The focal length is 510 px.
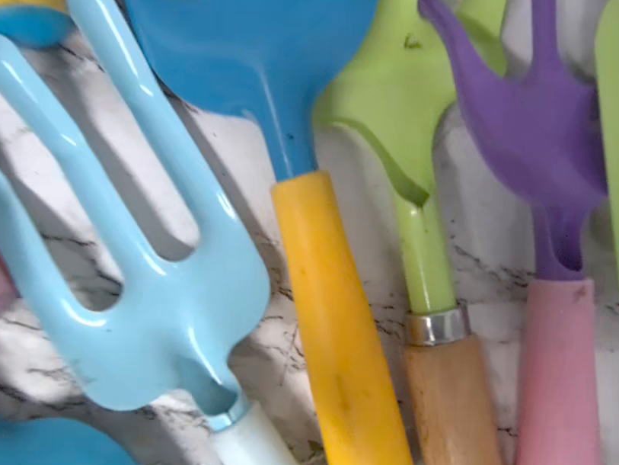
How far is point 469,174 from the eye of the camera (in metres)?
0.172

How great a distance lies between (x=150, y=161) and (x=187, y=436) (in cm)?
8.4

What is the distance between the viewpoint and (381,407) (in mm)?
147

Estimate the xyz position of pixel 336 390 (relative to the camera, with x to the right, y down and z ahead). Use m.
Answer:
(0.007, 0.043, 0.146)

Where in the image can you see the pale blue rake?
(161, 316)

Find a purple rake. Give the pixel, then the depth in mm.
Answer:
[533, 142], 159 mm

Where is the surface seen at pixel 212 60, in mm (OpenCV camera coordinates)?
(-27, -43, 145)

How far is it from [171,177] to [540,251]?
0.375 feet

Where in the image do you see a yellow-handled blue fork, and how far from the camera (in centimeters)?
(335, 331), 14.5 centimeters

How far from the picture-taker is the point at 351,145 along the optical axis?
0.168m

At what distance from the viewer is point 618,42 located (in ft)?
0.528

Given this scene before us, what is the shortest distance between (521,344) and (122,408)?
5.17 inches

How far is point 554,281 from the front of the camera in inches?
6.12

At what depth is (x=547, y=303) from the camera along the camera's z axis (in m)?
0.156

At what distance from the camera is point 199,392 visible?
149 millimetres

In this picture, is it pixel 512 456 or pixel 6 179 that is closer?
pixel 6 179

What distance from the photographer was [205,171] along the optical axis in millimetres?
155

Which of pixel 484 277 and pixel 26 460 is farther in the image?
pixel 484 277
